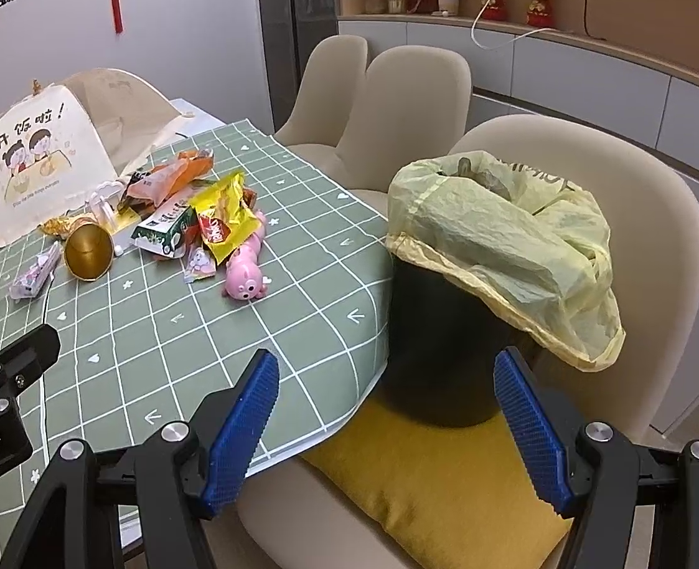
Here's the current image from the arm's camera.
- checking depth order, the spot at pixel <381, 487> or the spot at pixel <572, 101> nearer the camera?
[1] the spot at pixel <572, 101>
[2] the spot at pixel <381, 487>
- [2] the spot at pixel <381, 487>
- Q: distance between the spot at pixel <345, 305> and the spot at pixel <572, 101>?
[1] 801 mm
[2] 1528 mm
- [1] 801 mm
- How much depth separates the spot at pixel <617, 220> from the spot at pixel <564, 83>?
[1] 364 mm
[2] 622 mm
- [1] 364 mm
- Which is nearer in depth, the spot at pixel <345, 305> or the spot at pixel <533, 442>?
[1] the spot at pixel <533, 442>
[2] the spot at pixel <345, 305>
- [1] the spot at pixel <533, 442>
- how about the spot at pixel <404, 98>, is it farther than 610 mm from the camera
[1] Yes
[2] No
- [1] Yes
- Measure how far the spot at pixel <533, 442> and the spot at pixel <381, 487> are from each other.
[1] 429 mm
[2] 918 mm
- [1] 429 mm
